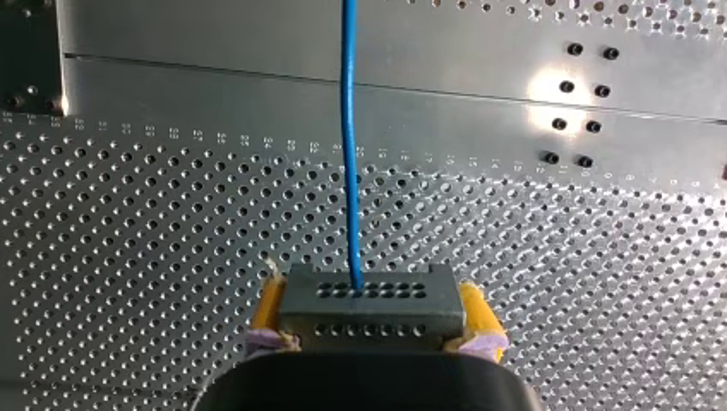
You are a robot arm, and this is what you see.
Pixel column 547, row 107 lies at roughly 43.8 cm from the camera.
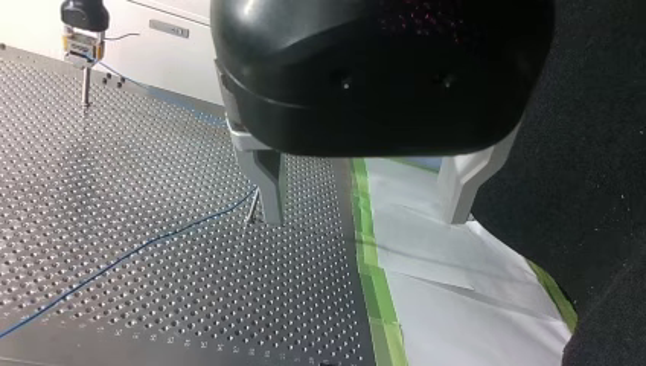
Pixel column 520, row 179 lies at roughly 102.7 cm from the camera.
